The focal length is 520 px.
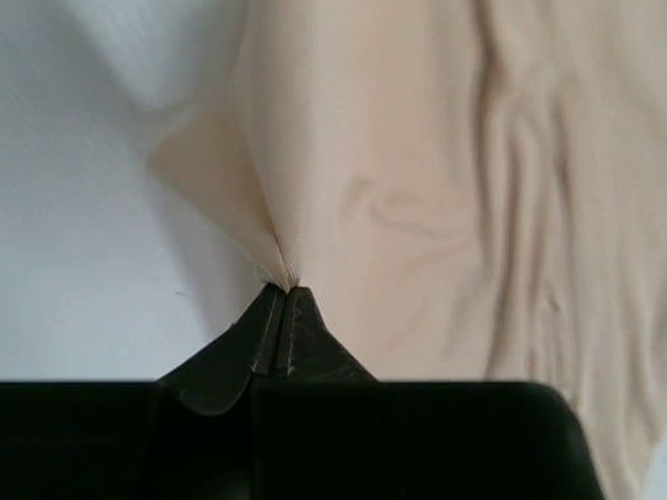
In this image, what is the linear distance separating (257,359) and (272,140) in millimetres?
139

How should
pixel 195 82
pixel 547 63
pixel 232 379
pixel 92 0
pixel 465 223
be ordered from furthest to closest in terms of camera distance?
pixel 465 223 > pixel 547 63 > pixel 195 82 > pixel 92 0 > pixel 232 379

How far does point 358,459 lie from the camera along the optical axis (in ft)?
0.105

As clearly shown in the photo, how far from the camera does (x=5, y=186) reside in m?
0.208

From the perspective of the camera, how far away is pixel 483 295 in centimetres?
30.0

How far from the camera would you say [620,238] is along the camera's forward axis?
306 millimetres

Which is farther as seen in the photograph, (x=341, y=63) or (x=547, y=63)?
(x=547, y=63)

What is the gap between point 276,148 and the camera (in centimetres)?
21.5

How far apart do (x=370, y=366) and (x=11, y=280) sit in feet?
0.660

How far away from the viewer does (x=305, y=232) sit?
24.2cm

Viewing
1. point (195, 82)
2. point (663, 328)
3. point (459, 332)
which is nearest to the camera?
point (195, 82)

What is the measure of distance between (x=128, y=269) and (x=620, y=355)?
0.329 metres

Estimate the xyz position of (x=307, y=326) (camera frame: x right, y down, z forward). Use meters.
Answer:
(-0.006, 0.016, 0.109)

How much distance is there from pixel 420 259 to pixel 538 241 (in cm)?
6.7

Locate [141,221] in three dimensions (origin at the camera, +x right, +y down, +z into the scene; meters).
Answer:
(-0.088, -0.013, 0.232)

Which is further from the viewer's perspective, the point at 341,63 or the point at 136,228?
the point at 136,228

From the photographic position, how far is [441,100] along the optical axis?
8.96 inches

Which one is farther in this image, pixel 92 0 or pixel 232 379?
pixel 92 0

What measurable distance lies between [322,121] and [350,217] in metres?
0.052

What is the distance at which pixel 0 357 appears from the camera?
0.259 meters

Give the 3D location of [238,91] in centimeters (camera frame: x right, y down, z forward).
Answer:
(-3.8, -6.4, 20.5)

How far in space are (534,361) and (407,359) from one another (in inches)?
3.49

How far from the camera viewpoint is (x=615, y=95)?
0.814 ft
